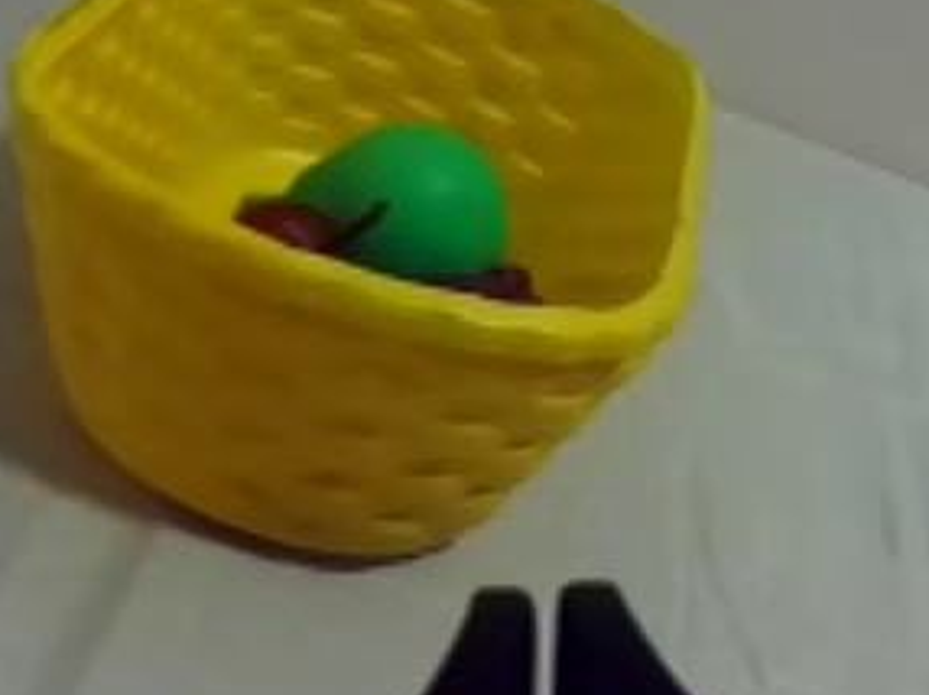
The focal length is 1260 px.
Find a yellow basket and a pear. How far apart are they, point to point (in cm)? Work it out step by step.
Yellow basket: at (303, 397), depth ~ 31.9 cm
Pear: at (414, 202), depth ~ 42.2 cm
Offset in the image plane ~ 6.3 cm
Depth offset = 42.2 - 31.9 = 10.3 cm
Distance = sqrt(offset in the image plane**2 + depth offset**2) = sqrt(6.3**2 + 10.3**2) = 12.1 cm
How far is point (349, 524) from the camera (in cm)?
35.7
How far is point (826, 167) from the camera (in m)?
0.69
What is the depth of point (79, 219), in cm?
30.7
